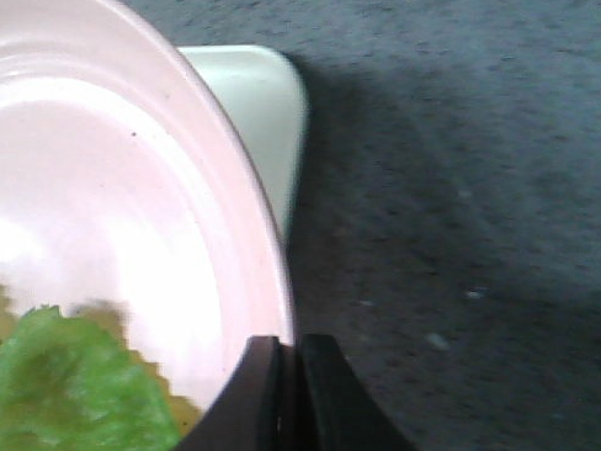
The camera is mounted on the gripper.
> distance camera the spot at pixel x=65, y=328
160 millimetres
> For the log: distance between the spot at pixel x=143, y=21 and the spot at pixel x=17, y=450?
105 millimetres
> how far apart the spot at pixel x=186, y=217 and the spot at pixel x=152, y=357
38 millimetres
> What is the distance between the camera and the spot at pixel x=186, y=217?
153 millimetres
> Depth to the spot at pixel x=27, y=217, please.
174 millimetres
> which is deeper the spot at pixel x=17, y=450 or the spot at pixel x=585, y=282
the spot at pixel x=585, y=282
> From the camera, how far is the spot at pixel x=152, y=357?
157 millimetres
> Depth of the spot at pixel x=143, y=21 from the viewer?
138 millimetres
